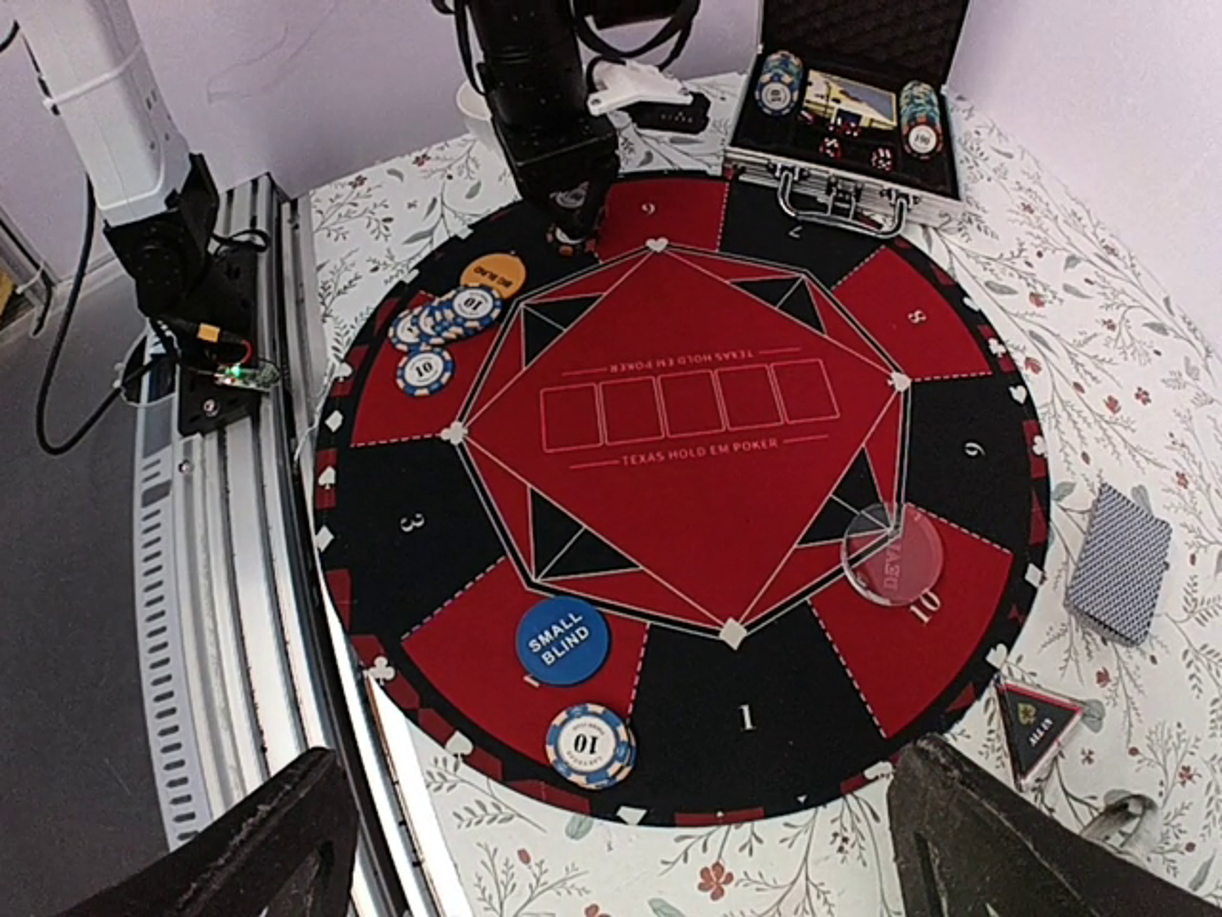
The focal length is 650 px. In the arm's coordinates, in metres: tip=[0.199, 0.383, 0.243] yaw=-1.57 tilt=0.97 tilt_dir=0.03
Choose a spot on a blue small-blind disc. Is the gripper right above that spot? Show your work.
Blue small-blind disc: pixel (562, 631)
Going straight down, the gripper lands at: (644, 797)
Offset right in the picture ≈ -0.041 m
Offset up in the picture ≈ 0.087 m
Picture right, in the arm's axes = (cos(yaw), sin(yaw)) = (cos(-1.57), sin(-1.57)) = (0.001, -1.000)
Picture up, in the arm's axes = (-sin(yaw), cos(yaw)) = (1.000, 0.001)
Move = offset right × picture right + offset up × picture up = -0.041 × (0.001, -1.000) + 0.087 × (1.000, 0.001) = (0.087, 0.041) m
Goal = tip + move = (0.199, 0.383) + (0.087, 0.041) = (0.286, 0.424) m
Distance to move = √(0.087² + 0.041²) = 0.096 m
Lined up (within 0.02 m)? 0.096 ≥ 0.02, so no
